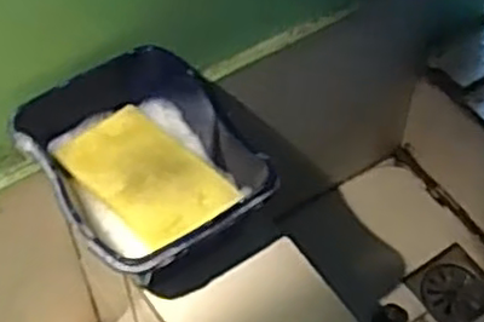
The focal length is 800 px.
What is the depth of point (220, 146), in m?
0.657
